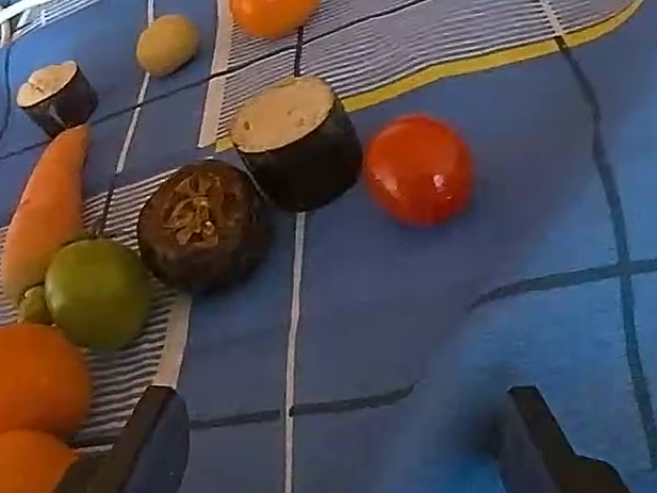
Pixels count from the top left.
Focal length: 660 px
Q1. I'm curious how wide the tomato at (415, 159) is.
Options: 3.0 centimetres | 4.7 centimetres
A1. 3.0 centimetres

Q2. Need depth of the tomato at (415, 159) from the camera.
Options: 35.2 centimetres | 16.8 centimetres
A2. 16.8 centimetres

